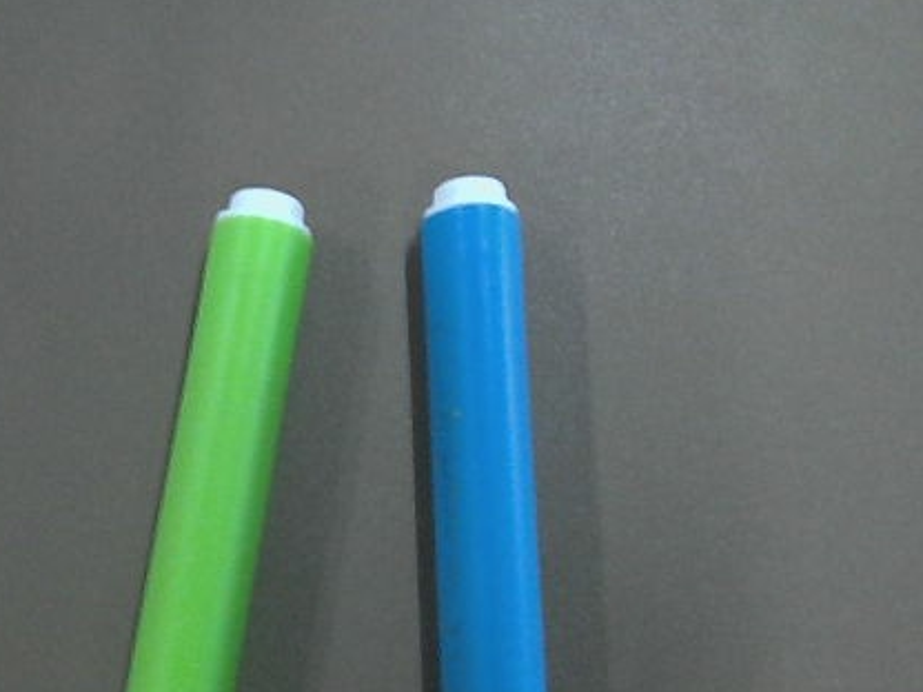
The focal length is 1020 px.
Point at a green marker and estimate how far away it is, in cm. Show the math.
Location: (216, 540)
Endpoints: (156, 526), (261, 544)
Size in the image = sqrt((261 - 156)^2 + (544 - 526)^2) = 107 px
Real size ≈ 1.5 cm
Distance = focal length * real size / size in the image = 1020 * 1.5 / 107 = 14.3 cm
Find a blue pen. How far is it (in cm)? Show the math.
Location: (484, 540)
Endpoints: (434, 527), (536, 523)
Size in the image = sqrt((536 - 434)^2 + (527 - 523)^2) = 102 px
Real size ≈ 1.5 cm
Distance = focal length * real size / size in the image = 1020 * 1.5 / 102 = 15.0 cm
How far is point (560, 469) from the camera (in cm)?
16.1
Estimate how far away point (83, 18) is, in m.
0.171
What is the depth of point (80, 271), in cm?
16.4
